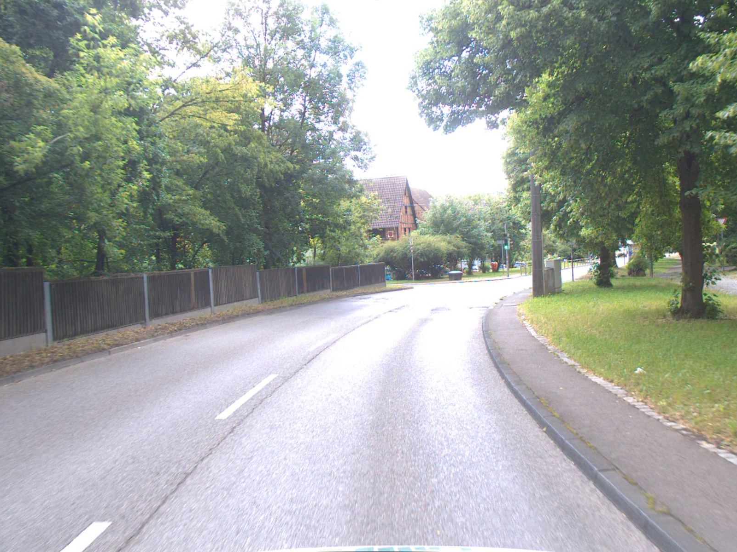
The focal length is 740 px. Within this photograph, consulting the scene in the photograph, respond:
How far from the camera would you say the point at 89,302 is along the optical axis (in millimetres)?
13161

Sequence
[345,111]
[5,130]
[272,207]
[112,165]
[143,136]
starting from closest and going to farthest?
1. [5,130]
2. [112,165]
3. [143,136]
4. [272,207]
5. [345,111]

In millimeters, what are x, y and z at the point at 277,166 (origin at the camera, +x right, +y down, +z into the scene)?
(-3005, -3424, 24457)

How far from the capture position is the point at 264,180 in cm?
2395

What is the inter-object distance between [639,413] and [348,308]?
59.6 feet

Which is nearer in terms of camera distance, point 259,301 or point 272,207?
point 259,301

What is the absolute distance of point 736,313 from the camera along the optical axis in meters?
15.8

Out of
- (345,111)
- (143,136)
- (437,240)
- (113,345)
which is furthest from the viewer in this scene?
(437,240)

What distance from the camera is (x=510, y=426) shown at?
731 centimetres

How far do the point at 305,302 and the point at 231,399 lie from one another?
59.4 feet

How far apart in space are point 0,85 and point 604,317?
489 inches

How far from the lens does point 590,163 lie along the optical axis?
16.7 metres

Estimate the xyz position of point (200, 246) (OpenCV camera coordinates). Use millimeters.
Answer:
(-5389, -889, 23881)

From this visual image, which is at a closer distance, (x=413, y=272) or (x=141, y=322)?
(x=141, y=322)

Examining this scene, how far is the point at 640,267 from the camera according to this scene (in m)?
41.6

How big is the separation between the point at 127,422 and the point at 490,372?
18.2 feet

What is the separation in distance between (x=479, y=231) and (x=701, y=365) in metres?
60.1

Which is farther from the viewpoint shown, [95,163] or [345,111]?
[345,111]

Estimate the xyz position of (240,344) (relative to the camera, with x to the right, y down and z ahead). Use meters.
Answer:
(-2.50, 1.28, 14.55)

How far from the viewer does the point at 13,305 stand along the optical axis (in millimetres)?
10748

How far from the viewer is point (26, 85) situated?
1066 centimetres

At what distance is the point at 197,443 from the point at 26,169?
6836mm

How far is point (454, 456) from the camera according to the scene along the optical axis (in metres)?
6.19
